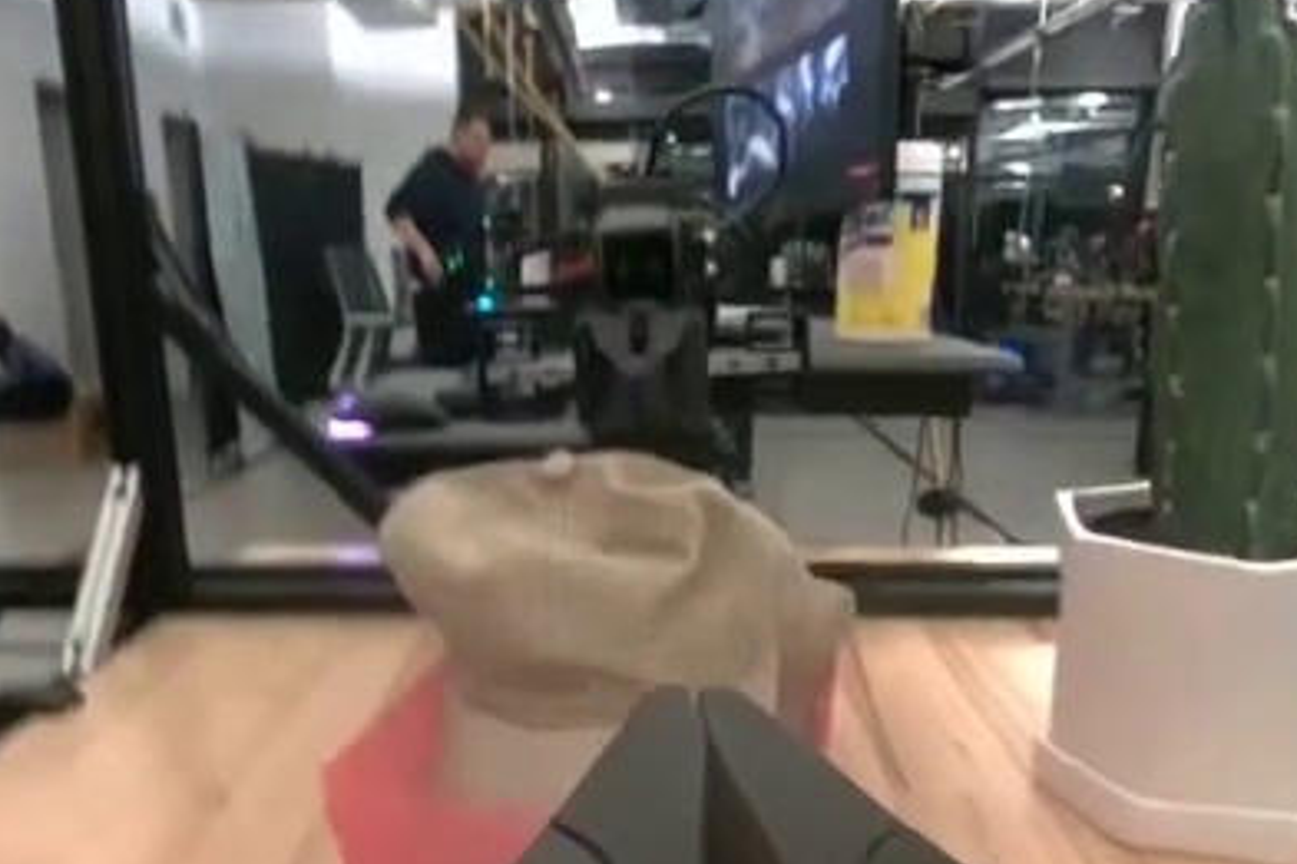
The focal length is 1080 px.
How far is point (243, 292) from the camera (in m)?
5.432
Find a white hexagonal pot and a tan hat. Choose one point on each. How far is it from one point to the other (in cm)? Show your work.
White hexagonal pot: pixel (1222, 650), depth: about 43.1 cm
Tan hat: pixel (607, 580), depth: about 42.8 cm
Difference across the image: about 25.0 cm
Depth difference = 43.1 - 42.8 = 0.3 cm
Distance = sqrt(difference across the image^2 + depth difference^2) = sqrt(25.0^2 + 0.3^2) = 25.0 cm
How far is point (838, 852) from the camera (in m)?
0.070
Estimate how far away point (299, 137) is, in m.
5.273
